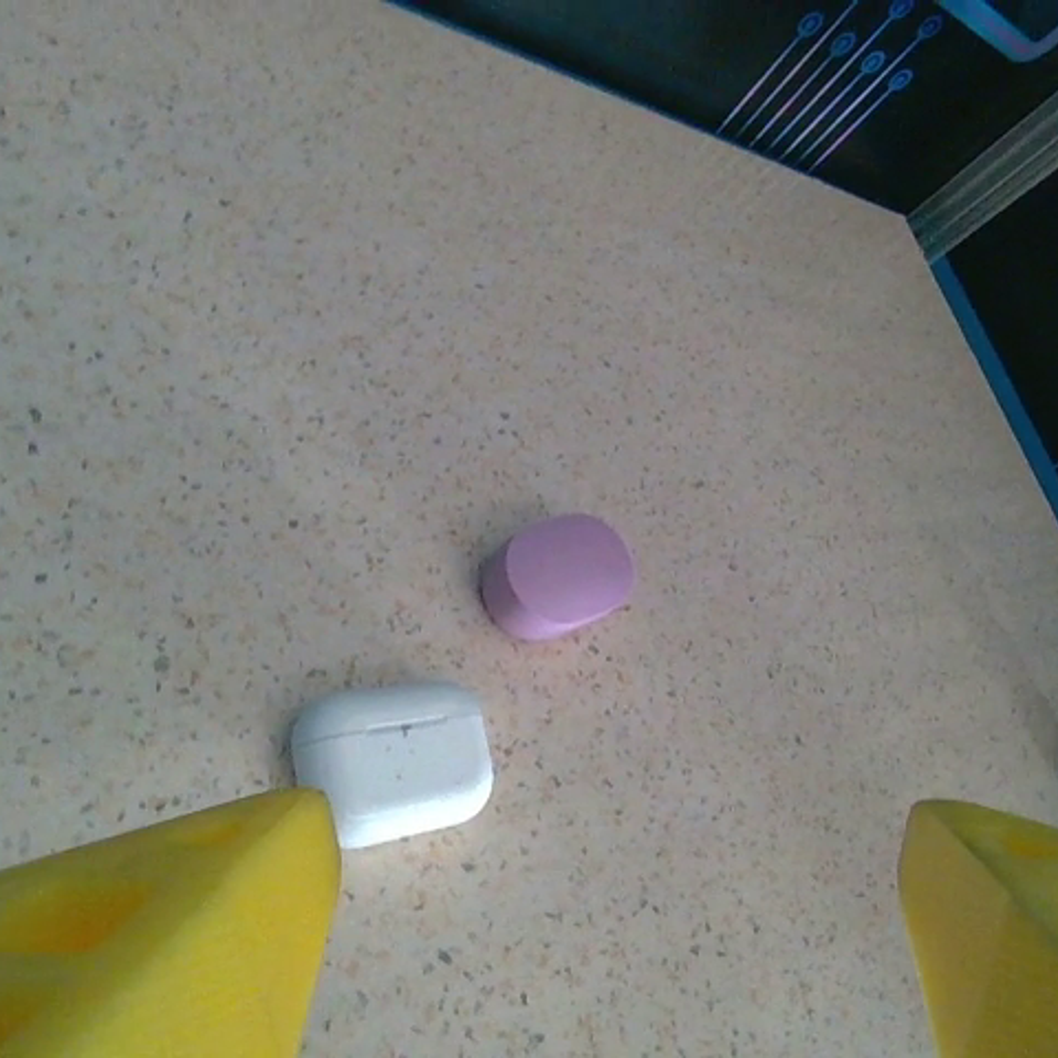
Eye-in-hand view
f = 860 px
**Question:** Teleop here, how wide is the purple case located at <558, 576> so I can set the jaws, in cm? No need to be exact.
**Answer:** 4 centimeters

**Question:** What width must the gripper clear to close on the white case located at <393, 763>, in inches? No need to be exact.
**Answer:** 2 inches

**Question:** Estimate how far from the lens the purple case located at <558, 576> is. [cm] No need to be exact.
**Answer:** 31 centimeters

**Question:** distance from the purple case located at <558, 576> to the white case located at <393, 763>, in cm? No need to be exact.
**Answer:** 9 centimeters

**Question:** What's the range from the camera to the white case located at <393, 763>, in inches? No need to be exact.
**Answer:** 10 inches

